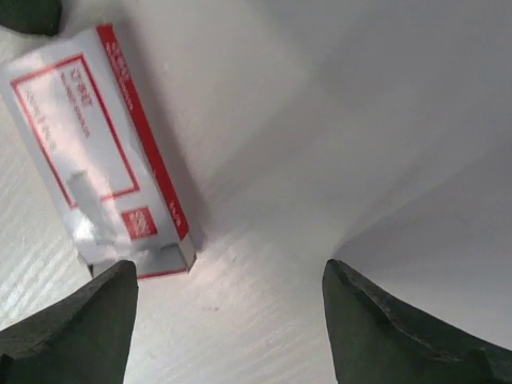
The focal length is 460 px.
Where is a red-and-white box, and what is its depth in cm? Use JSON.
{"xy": [65, 85], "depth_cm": 13.2}
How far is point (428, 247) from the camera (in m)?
0.14
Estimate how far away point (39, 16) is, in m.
0.13
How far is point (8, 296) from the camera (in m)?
0.19
